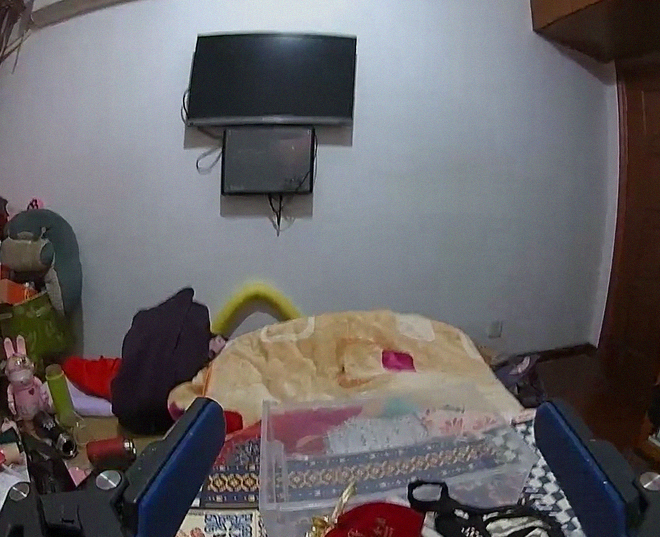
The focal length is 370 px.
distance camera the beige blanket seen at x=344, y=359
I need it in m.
0.90 m.
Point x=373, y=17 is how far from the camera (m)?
1.54 m.
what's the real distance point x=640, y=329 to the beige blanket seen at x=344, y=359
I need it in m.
1.98 m.
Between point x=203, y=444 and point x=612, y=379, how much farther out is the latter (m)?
1.61 m.
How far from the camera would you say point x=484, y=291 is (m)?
1.88 m.
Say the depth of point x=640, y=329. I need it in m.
1.66 m.
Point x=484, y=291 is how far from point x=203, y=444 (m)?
1.99 m.
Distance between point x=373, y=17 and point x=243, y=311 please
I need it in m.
1.55 m.
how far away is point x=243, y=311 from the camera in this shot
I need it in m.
1.69 m.
